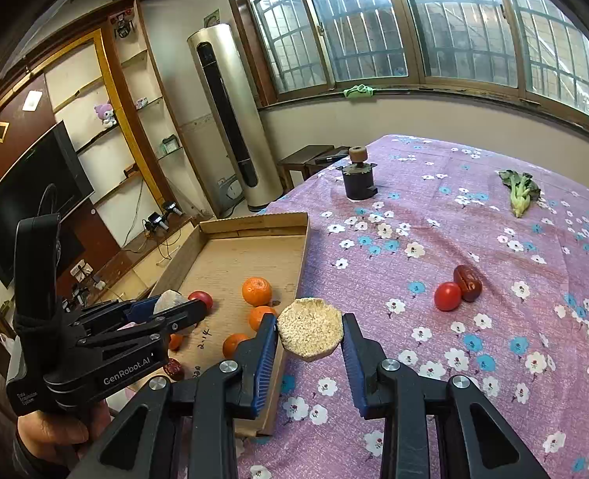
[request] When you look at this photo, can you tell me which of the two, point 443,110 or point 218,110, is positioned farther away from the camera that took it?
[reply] point 218,110
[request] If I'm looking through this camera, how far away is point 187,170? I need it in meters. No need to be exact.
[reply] 1.91 m
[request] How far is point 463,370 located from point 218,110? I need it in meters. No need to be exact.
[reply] 2.04 m
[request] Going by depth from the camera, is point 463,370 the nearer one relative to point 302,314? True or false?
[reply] false
